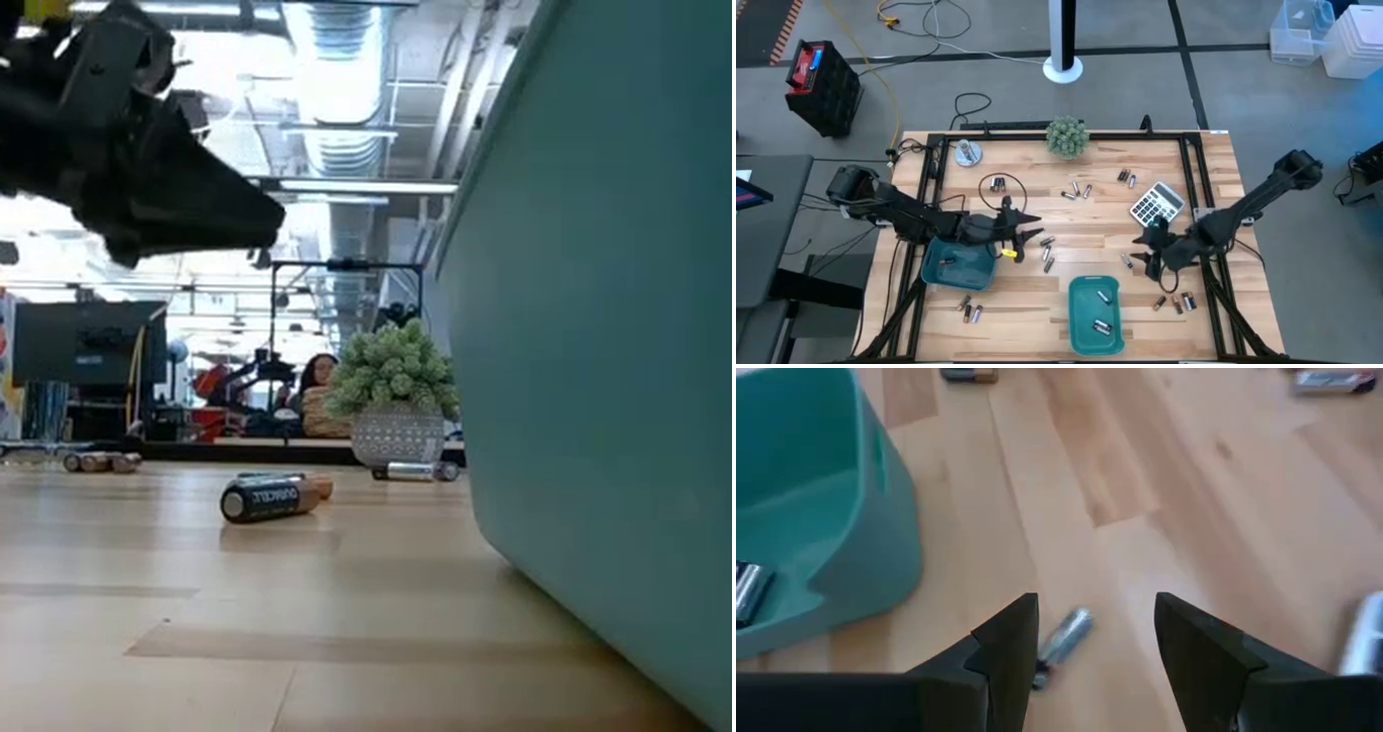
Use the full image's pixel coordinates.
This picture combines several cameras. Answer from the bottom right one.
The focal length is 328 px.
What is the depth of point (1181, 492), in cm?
20.9
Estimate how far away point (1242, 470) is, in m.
0.209
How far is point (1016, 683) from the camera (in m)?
0.077
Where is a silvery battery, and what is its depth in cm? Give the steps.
Location: (1065, 636)
Opposite edges: (1046, 638), (1068, 655)
Size in pixels = √((1068 − 1046)² + (655 − 638)²) = 28 px
Actual size ≈ 1.5 cm
Depth = focal length × actual size ÷ size in pixels = 328 × 1.5 ÷ 28 = 17.6 cm
